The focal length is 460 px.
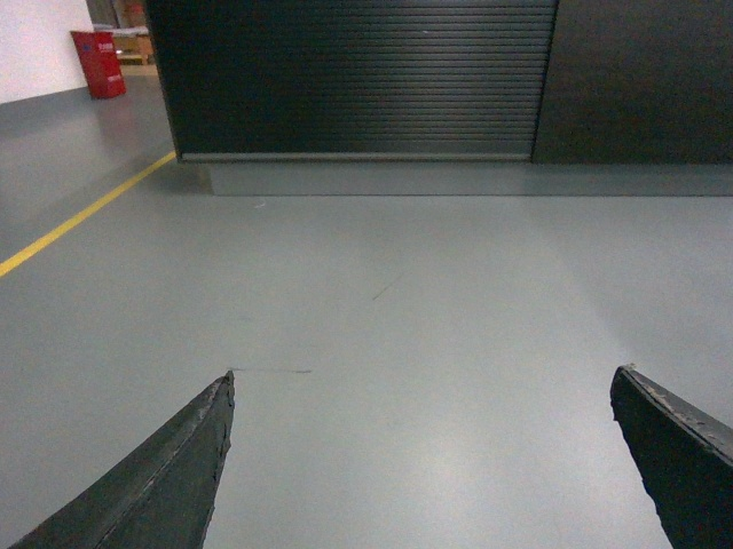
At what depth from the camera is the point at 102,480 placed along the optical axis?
0.071m

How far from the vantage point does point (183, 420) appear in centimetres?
8.4

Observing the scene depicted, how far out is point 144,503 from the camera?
0.068 meters

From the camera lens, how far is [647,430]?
0.085 m

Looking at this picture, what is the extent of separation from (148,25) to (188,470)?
204.4cm

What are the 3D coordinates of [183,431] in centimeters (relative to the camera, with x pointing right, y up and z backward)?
(-3.4, -2.6, -8.0)

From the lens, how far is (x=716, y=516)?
2.78 inches

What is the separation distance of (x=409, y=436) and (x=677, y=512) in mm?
791

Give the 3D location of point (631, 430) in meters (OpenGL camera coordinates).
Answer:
(0.051, -0.029, -0.091)

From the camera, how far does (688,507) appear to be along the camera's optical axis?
0.249 ft

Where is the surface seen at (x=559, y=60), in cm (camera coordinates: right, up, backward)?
(61.9, 75.7, -154.2)

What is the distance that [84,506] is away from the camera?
0.066m

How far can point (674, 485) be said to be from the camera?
0.079m

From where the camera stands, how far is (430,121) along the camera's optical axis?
1693 millimetres
